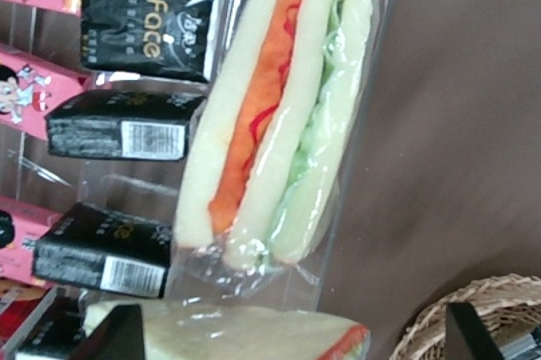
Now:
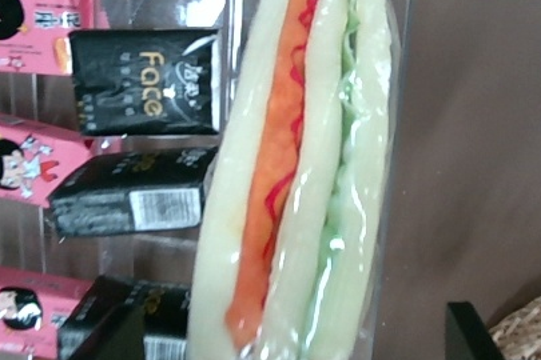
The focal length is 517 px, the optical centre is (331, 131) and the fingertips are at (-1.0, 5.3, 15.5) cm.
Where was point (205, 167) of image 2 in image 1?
[191, 110]
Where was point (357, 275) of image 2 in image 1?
[319, 188]
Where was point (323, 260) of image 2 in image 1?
[293, 176]
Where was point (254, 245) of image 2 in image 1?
[236, 157]
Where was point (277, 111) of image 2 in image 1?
[268, 54]
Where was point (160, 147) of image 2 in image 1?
[151, 89]
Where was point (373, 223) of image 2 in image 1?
[338, 153]
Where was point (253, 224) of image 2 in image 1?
[238, 141]
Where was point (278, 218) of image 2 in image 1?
[259, 140]
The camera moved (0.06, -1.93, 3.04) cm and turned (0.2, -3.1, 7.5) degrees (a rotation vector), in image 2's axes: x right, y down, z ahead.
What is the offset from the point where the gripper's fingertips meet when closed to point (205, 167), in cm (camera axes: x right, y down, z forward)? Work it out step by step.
In image 1: (191, 110)
Lens distortion: small
With the camera's turn undone = (191, 110) rotated by (-0.2, 3.1, -7.5) degrees = (219, 128)
Shift in y = 128 - 167 = -39 px
Pixels from centre = 128 - 131 = -3 px
Depth = (focal length * move down - pixels from centre * move ahead) / shift = (517 * (-1.93) - (-3) * 3.04) / (-39) = (-997.81 - (-9.12)) / (-39) = -988.69 / (-39) = 25.4 cm
Right of the camera = (x - centre x) * depth / focal length = (205 - 331) * 25.4 / 517 = -6.2 cm
Down from the camera = (y - centre y) * depth / focal length = (167 - 131) * 25.4 / 517 = 1.8 cm
Offset = (right, down, depth) - fingertips = (-6.2, 1.8, 25.4) - (-1.0, 5.3, 15.5) = (-5.2, -3.5, 9.9) cm
Would closing now pinch that exact spot? no
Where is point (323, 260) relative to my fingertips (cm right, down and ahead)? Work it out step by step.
In image 1: (293, 176)
Lens distortion: small
With the camera's turn undone = (293, 176) rotated by (-0.2, 3.1, -7.5) degrees = (327, 180)
Shift in y = 180 - 260 = -80 px
Pixels from centre = 180 - 131 = 49 px
Depth = (focal length * move down - pixels from centre * move ahead) / shift = (517 * (-1.93) - 49 * 3.04) / (-80) = (-997.81 - 148.96) / (-80) = -1146.77 / (-80) = 14.3 cm
Right of the camera = (x - centre x) * depth / focal length = (323 - 331) * 14.3 / 517 = -0.2 cm
Down from the camera = (y - centre y) * depth / focal length = (260 - 131) * 14.3 / 517 = 3.6 cm
Offset = (right, down, depth) - fingertips = (-0.2, 3.6, 14.3) - (-1.0, 5.3, 15.5) = (0.8, -1.7, -1.2) cm
Would closing now pinch that exact spot? no
